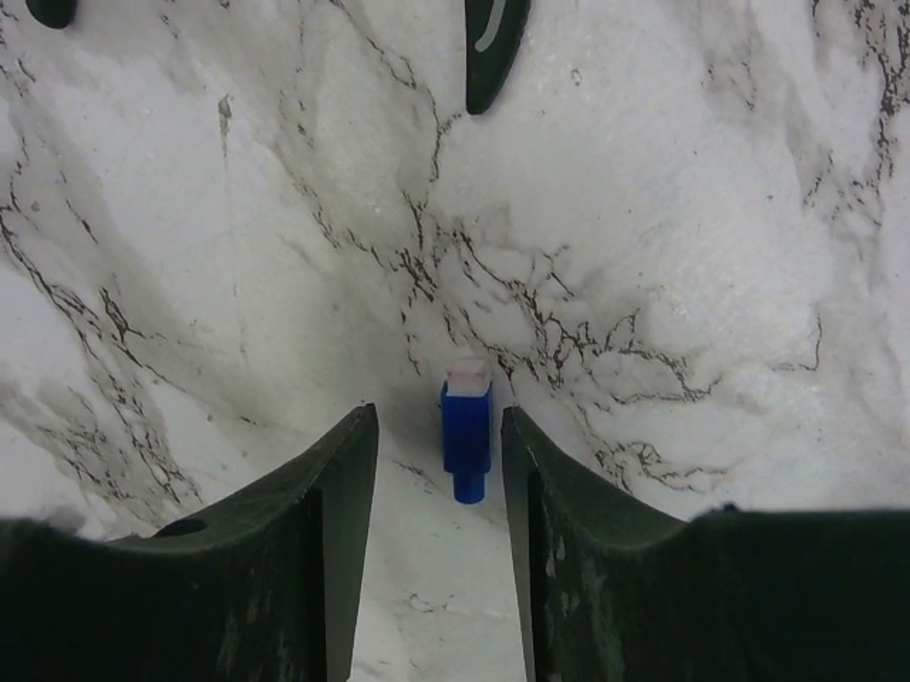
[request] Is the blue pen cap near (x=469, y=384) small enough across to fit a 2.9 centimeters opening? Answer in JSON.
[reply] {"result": true}
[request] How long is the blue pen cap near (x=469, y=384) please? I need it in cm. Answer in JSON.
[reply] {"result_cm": 4}
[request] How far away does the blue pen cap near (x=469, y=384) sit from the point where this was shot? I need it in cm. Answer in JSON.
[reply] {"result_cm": 15}
